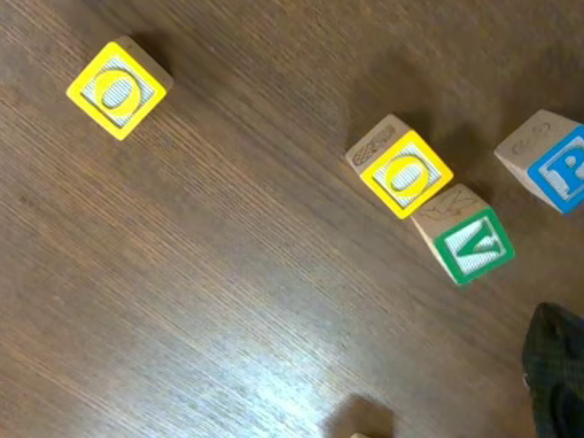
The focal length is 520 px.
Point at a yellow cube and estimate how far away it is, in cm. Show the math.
Location: (407, 174)
Edge pixels: (369, 134), (428, 198)
Apparent span = √((428 - 369)² + (198 - 134)²) = 87 px
Actual span ≈ 3.9 cm
Distance from the camera = focal length · actual span / apparent span = 520 · 3.9 / 87 = 23.3 cm
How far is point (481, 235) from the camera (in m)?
0.23
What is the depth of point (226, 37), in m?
0.24
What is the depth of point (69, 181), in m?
0.26
